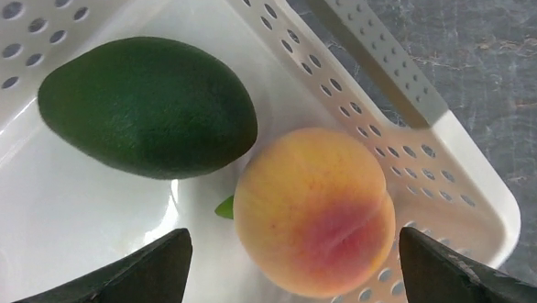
1. my fingertips and the basket at pixel (385,52), less than 20 centimeters apart? (yes/no)
yes
